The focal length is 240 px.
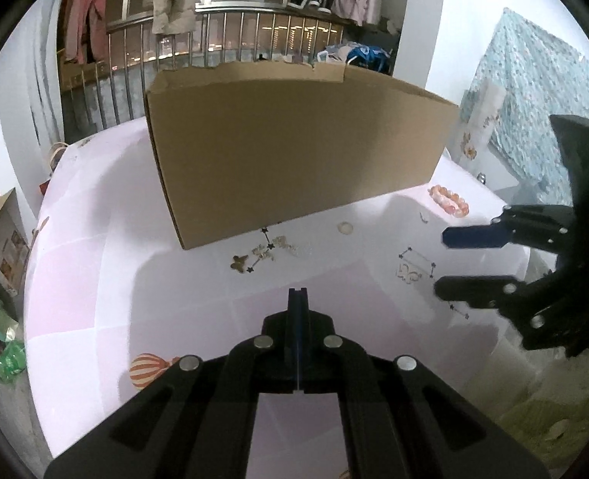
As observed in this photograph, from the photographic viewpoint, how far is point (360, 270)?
160mm

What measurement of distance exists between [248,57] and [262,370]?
7.642 feet

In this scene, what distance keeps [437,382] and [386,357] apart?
0.229 feet

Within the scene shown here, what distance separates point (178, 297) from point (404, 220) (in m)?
0.197

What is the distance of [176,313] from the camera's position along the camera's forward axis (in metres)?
0.124

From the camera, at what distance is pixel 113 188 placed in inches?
7.97

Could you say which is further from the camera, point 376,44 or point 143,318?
point 376,44

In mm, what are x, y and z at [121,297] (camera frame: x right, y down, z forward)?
(-116, 39, 123)

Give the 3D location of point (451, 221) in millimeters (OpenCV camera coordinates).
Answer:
(170, -19, 214)

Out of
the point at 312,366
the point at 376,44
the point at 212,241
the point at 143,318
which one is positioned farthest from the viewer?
the point at 376,44

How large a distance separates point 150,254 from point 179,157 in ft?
0.270

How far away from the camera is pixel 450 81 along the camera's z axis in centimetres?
94.3

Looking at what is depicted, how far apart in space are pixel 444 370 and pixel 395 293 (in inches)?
2.58

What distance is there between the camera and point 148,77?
53.63 inches

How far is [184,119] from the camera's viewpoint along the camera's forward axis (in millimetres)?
96

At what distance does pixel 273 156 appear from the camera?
0.136 m

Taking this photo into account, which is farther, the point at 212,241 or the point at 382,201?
the point at 382,201

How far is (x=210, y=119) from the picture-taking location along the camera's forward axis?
102 millimetres

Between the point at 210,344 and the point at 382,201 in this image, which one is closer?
the point at 210,344

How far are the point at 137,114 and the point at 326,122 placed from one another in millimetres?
2249

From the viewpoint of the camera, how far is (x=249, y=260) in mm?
157

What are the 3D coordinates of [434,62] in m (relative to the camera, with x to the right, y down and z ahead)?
(0.749, -0.952, 0.824)

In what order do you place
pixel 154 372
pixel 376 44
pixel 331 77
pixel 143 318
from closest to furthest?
1. pixel 154 372
2. pixel 143 318
3. pixel 331 77
4. pixel 376 44
